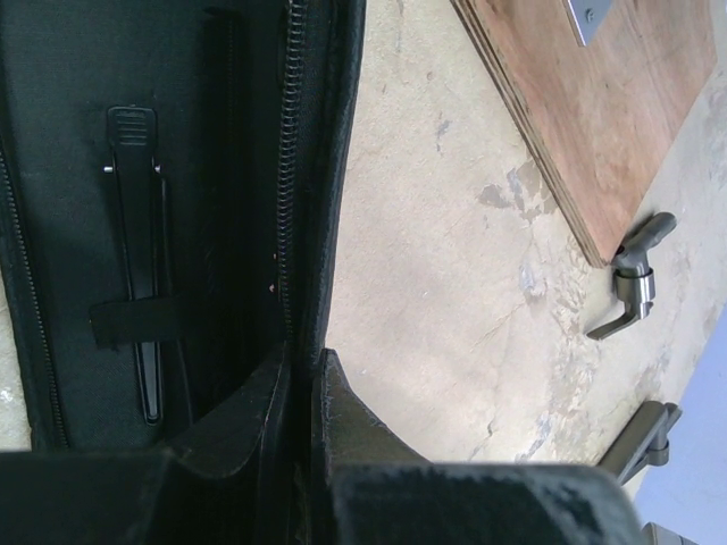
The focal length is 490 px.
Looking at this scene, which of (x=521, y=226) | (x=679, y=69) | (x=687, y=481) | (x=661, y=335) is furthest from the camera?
(x=687, y=481)

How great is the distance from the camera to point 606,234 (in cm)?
38.5

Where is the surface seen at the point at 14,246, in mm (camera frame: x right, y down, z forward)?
(-109, -8, 144)

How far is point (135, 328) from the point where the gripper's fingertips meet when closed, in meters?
0.070

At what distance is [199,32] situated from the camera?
0.165m

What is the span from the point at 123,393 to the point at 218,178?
0.286 feet

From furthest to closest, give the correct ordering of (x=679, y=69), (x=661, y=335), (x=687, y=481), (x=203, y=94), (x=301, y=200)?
(x=687, y=481), (x=661, y=335), (x=679, y=69), (x=203, y=94), (x=301, y=200)

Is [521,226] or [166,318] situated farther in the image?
[521,226]

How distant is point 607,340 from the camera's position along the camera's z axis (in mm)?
473

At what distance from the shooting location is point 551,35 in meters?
0.283

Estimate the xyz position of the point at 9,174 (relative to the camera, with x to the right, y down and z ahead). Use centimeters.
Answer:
(-10.7, -3.0, 14.0)

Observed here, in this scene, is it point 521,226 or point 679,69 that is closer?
point 521,226

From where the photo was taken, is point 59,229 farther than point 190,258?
No

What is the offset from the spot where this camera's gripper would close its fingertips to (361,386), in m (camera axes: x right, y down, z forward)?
(0.016, 0.037, 0.120)

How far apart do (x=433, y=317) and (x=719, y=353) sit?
63.2cm

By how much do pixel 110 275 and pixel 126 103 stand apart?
5.8cm

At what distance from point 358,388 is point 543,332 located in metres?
0.187

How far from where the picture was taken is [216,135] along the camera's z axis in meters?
0.174

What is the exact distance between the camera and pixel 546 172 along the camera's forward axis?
32.8 centimetres

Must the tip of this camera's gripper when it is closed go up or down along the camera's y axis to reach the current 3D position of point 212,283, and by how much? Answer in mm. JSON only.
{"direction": "up", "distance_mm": 21}

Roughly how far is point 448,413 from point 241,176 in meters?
0.222

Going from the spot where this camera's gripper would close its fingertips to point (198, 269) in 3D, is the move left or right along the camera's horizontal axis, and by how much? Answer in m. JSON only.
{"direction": "left", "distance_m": 0.044}

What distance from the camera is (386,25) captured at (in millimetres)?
222

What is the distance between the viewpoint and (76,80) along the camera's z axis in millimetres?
147

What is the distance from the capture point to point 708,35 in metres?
0.420

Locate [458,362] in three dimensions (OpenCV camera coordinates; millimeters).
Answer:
(61, 59, 322)

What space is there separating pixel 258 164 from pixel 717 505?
0.743 meters
